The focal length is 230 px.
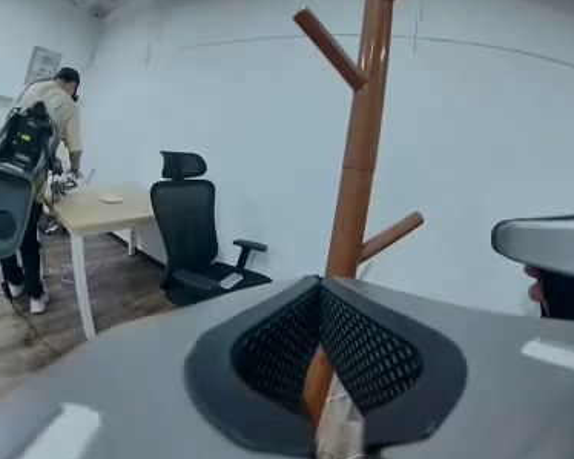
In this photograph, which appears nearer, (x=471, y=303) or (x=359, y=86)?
(x=359, y=86)

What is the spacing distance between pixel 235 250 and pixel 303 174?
0.800m

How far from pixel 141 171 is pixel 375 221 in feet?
7.274

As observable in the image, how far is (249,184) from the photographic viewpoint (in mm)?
1665

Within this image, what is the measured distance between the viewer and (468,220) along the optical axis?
1.158 metres

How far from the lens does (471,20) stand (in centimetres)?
79.4

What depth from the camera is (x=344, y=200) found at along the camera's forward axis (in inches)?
8.07

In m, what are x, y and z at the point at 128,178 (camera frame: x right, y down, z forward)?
(-1.729, -0.455, 2.272)

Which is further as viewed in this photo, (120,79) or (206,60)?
(120,79)

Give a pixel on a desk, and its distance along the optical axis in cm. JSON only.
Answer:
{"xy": [114, 214], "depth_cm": 129.9}

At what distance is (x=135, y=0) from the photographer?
73.84 inches

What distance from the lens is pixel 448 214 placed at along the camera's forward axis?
3.931 ft

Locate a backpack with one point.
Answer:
(28, 175)

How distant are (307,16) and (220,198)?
5.716ft

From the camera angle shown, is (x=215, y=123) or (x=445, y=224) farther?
(x=215, y=123)

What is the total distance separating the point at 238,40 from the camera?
1460 millimetres

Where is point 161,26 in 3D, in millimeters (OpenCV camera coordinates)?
(-1467, -2056, 1764)

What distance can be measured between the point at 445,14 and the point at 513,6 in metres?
0.547

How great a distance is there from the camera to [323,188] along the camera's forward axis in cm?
145.7
